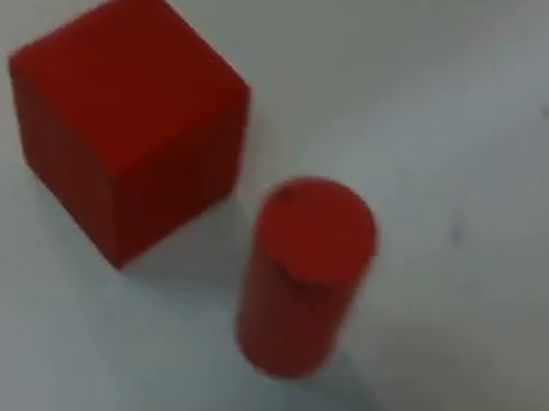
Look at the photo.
<question>What's the spatial distance between the cube at x=129, y=118 and pixel x=409, y=36?
A) 13.5 centimeters
B) 6.5 centimeters
C) 59.4 centimeters
D) 28.3 centimeters</question>
<answer>A</answer>
<question>Depth estimate for the cylinder at x=306, y=274, please.
A) 58.4 centimeters
B) 34.5 centimeters
C) 20.4 centimeters
D) 98.9 centimeters</question>
<answer>C</answer>
<question>quick check: the cube at x=129, y=118 or pixel x=331, y=73 closer to cam?
A) pixel x=331, y=73
B) the cube at x=129, y=118</question>
<answer>B</answer>
<question>Quick sanity check: pixel x=392, y=186 more than 20 centimeters out from the camera?
A) No
B) Yes</question>
<answer>B</answer>
<question>Pixel x=483, y=212 closer than pixel x=79, y=400?
A) No
B) Yes</question>
<answer>A</answer>
<question>Depth to pixel x=381, y=331, please.
A) 14.7 centimeters
B) 27.3 centimeters</question>
<answer>B</answer>
<question>Please tell me whether pixel x=409, y=36 or pixel x=34, y=407 is farther from the camera.
A) pixel x=34, y=407
B) pixel x=409, y=36</question>
<answer>B</answer>
